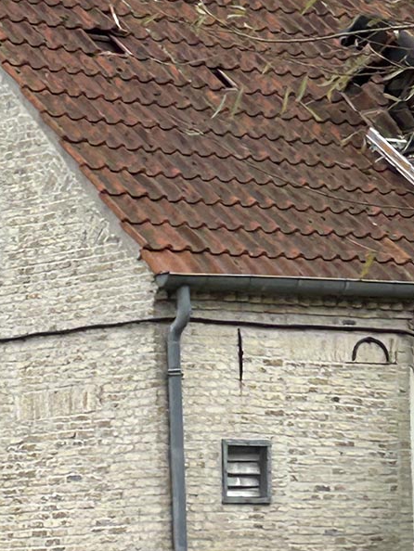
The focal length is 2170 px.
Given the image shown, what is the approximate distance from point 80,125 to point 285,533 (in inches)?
154

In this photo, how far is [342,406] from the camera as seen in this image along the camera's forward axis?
61.4 ft

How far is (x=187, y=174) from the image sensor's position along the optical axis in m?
18.8

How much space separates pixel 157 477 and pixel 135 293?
1.52 metres

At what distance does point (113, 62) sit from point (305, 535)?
464 cm

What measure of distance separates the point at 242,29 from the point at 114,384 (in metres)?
7.74

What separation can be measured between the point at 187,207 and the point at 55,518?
2859mm

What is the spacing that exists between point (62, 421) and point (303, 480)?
2101mm

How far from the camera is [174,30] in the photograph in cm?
2051

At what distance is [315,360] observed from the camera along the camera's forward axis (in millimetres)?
18599

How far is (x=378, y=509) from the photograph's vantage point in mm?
18806

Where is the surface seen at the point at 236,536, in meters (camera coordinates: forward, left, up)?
(17.94, -0.24, -2.16)

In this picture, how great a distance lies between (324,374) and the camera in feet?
61.1

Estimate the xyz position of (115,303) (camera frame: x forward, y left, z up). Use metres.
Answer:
(18.06, 0.76, -0.24)

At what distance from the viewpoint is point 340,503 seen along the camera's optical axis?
18.6 m

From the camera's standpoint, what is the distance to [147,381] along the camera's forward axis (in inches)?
701

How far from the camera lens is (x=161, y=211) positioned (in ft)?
59.7

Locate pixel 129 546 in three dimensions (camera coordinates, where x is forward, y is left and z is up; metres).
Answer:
(17.79, 0.64, -2.23)
